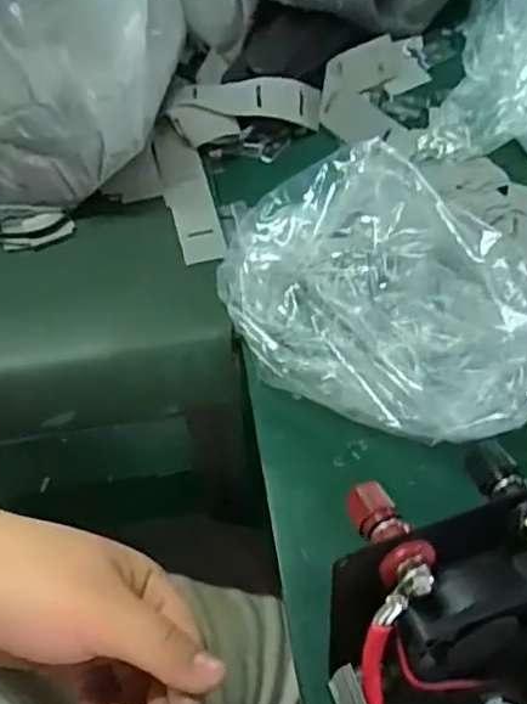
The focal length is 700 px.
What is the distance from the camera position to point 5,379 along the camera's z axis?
15.23 inches

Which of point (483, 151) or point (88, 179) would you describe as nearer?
point (88, 179)

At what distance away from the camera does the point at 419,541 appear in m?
0.219

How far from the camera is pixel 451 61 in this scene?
20.06 inches

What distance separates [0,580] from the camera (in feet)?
0.842

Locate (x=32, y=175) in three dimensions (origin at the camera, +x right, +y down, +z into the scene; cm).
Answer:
(-12.9, -9.5, 40.8)

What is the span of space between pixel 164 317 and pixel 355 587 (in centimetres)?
21.6

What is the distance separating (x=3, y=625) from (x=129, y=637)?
0.165 ft

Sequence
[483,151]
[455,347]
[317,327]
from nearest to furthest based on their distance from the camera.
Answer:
[455,347] < [317,327] < [483,151]

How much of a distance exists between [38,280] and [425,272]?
0.709 ft

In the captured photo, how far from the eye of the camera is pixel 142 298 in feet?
1.329

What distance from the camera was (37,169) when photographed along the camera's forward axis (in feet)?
1.327

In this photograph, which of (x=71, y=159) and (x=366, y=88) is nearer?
(x=71, y=159)

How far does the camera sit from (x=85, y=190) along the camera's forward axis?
0.418m

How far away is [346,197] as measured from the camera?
1.322ft

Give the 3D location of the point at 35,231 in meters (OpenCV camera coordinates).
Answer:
(-0.132, -0.067, 0.416)

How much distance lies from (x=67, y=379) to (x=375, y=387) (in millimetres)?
171

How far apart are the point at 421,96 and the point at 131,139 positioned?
199 mm

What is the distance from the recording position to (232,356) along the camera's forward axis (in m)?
0.398

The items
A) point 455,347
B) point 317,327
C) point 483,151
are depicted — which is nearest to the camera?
point 455,347

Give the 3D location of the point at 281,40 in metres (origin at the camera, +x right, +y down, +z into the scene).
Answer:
(0.011, -0.191, 0.478)

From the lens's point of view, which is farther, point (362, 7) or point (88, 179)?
point (362, 7)

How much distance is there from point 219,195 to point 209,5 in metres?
0.129
